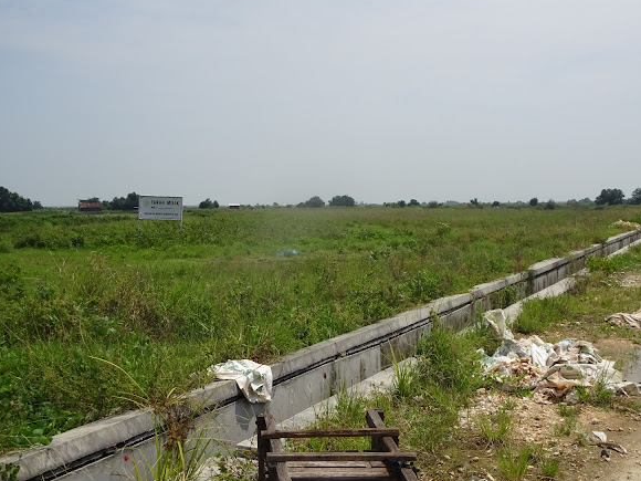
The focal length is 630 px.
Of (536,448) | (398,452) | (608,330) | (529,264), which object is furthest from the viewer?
(529,264)

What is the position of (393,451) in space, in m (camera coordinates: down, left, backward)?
(1.02, -0.36, -3.04)

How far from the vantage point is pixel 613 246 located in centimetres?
2089

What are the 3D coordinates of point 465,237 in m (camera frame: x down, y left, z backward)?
(-0.10, -4.63, -20.01)

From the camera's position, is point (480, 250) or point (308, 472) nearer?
point (308, 472)

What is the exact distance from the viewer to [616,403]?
230 inches

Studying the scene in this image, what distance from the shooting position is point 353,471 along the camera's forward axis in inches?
118

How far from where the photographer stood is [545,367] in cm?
670

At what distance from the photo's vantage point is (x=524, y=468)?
4.29m

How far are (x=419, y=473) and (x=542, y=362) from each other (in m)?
3.10

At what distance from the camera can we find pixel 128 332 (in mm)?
5789

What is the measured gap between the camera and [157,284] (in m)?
7.47

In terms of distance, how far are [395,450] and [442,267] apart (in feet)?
27.7

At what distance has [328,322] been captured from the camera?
677 cm

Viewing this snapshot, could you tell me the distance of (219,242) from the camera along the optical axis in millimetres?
18720

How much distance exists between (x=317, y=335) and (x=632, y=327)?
5234mm

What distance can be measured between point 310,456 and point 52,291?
13.4 feet

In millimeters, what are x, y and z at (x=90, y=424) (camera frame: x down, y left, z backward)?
(1137, 1428, -3860)

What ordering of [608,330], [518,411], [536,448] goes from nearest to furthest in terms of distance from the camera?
1. [536,448]
2. [518,411]
3. [608,330]

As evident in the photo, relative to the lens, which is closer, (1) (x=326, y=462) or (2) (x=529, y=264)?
(1) (x=326, y=462)

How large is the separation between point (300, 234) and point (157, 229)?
16.3 feet

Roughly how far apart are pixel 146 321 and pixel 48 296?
0.95 meters

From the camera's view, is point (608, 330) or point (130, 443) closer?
point (130, 443)
